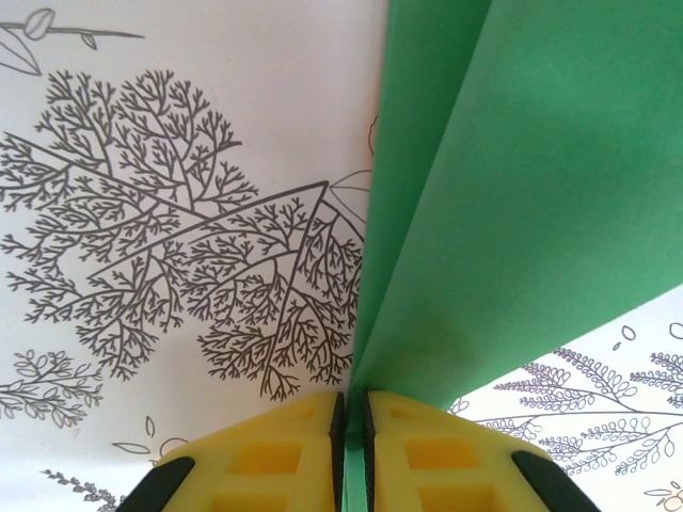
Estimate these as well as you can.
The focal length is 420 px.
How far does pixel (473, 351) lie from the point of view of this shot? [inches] 3.6 in.
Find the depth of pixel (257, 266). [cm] 8.3 cm.
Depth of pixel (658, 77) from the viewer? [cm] 7.6 cm.
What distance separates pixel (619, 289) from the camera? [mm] 90 mm.
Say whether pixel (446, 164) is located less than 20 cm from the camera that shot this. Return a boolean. True
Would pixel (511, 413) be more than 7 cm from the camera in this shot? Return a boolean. True
